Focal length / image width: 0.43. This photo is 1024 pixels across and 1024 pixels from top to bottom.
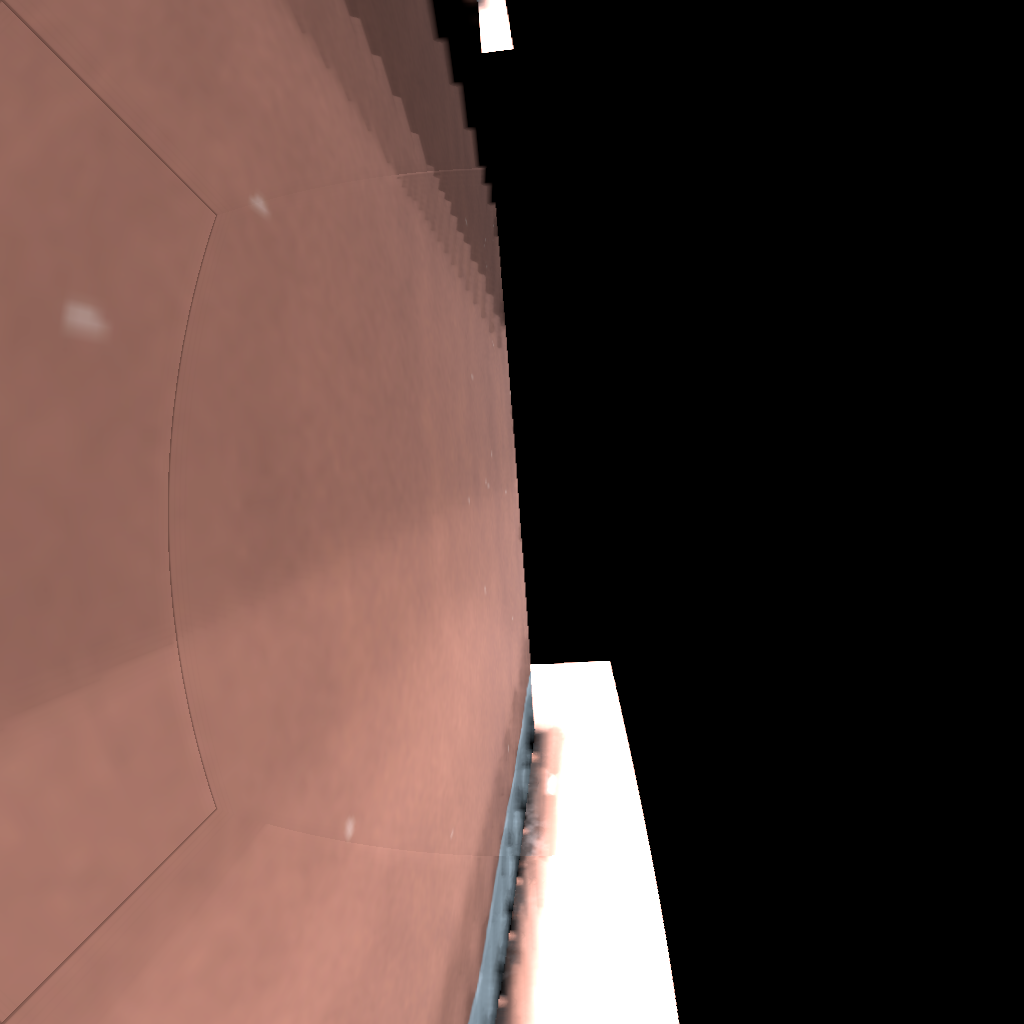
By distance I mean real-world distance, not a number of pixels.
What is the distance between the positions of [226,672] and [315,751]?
6.0cm

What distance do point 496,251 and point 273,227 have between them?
91.0cm

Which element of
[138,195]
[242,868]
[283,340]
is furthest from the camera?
[283,340]

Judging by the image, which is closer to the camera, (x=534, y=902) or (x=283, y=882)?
(x=283, y=882)

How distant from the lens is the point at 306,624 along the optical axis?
0.494ft

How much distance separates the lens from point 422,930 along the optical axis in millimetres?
190

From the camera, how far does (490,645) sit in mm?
532

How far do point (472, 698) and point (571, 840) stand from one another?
52.9 cm

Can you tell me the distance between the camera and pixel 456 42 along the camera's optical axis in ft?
1.50

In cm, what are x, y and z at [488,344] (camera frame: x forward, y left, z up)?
(68.1, 3.8, 27.4)

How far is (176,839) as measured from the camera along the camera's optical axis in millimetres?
65

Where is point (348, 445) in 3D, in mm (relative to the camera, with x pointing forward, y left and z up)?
(197, 78, 32)

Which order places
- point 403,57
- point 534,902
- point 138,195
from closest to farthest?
point 138,195, point 403,57, point 534,902

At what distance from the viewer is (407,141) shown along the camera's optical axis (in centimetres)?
26.8

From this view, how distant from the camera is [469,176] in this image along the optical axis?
56.4cm

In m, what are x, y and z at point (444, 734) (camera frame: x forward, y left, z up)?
(0.307, 0.052, -0.172)

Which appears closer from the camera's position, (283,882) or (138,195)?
(138,195)

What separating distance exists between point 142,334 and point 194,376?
22 millimetres

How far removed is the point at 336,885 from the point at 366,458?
206mm

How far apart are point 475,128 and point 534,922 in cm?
144.5

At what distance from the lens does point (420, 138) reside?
302mm

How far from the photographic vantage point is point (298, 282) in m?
0.15

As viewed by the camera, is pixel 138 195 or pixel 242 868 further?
pixel 242 868
